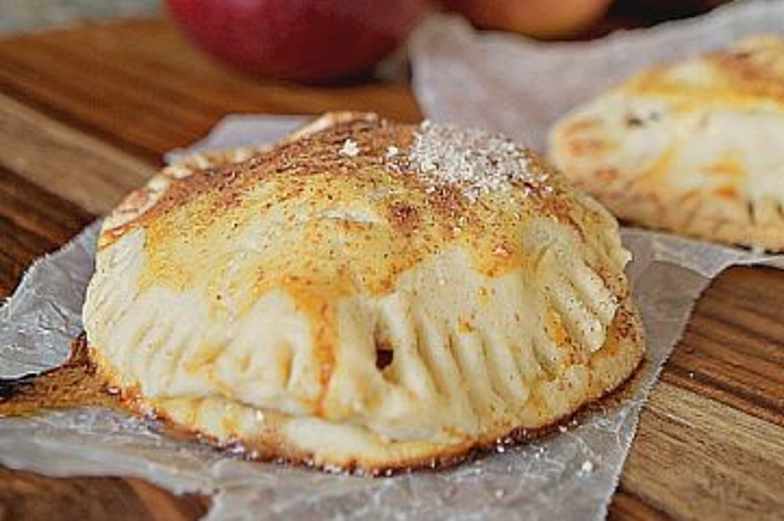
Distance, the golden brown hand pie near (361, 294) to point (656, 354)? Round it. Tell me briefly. Around 3 inches, point to point.
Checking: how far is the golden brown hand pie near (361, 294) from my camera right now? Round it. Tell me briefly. The golden brown hand pie near (361, 294) sits about 19 inches away.
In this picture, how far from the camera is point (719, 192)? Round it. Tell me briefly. Around 23 inches.
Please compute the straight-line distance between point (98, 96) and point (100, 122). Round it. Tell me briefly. Best guess: 1 inch.
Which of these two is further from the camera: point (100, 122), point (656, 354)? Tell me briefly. It's point (100, 122).
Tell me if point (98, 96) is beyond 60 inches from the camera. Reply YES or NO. NO
